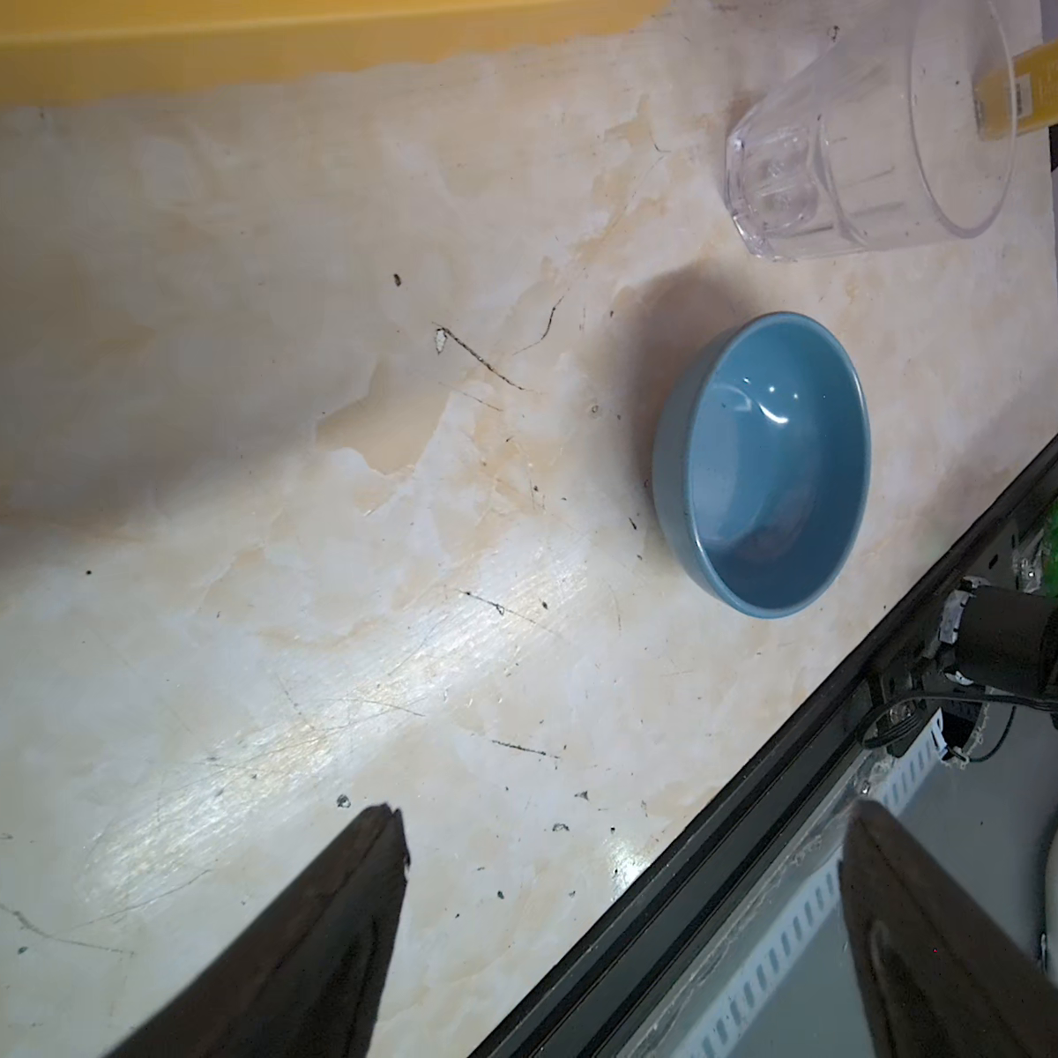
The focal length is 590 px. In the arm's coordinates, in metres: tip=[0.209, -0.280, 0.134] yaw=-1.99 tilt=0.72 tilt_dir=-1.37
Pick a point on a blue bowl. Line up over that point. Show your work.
Blue bowl: at (763, 478)
Where the gripper would land: (387, 646)
Error right in the picture ≈ 0.174 m
Error up in the picture ≈ 0.048 m
Picture right, in the arm's axes = (cos(yaw), sin(yaw)) = (cos(-1.99), sin(-1.99)) = (-0.407, -0.913)
Picture up, in the arm's axes = (-sin(yaw), cos(yaw)) = (0.913, -0.407)
Move = error right × picture right + error up × picture up = 0.174 × (-0.407, -0.913) + 0.048 × (0.913, -0.407) = (-0.027, -0.178) m
Target = tip + move = (0.209, -0.280) + (-0.027, -0.178) = (0.182, -0.458) m
Distance to move = √((-0.027)² + (-0.178)²) = 0.180 m
Lined up already (within 0.02 m)? 0.180 ≥ 0.02, so no
